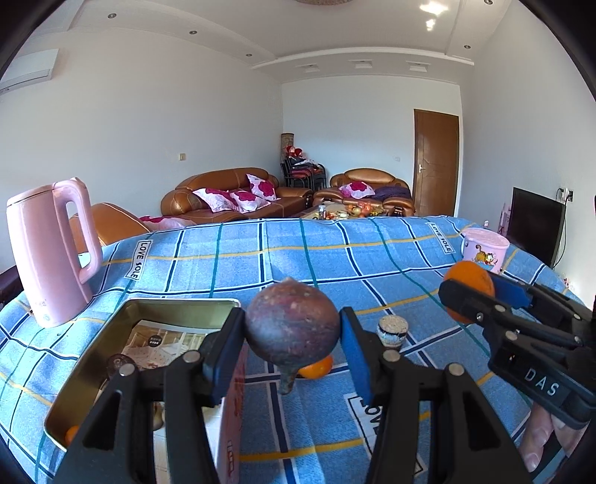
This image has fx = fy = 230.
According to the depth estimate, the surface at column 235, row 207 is 2.31m from the camera.
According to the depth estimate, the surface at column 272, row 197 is 3.02m from the camera.
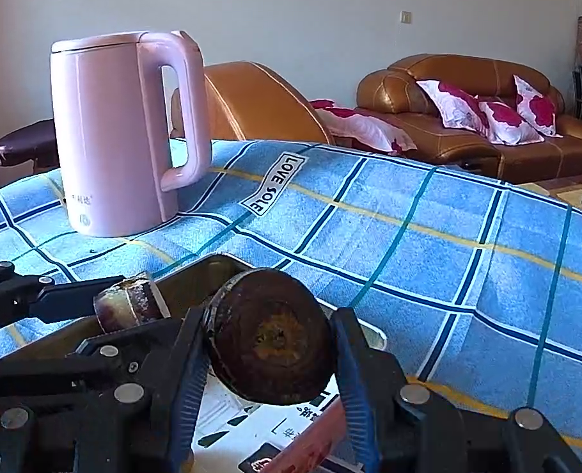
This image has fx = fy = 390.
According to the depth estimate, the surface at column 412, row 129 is 1.97m from the camera.
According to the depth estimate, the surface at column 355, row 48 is 2.35m from the camera.
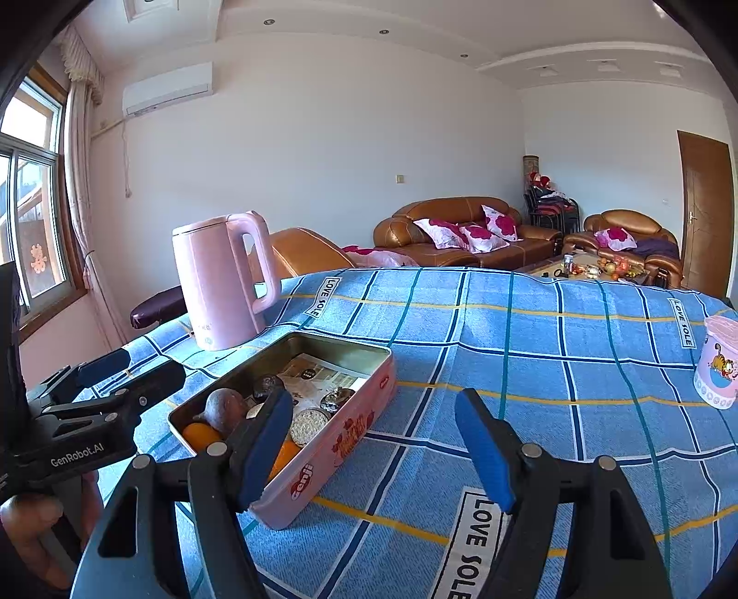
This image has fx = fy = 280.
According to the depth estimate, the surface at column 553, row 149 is 3.01m from the camera.
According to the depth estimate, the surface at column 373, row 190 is 2.52m from the camera.
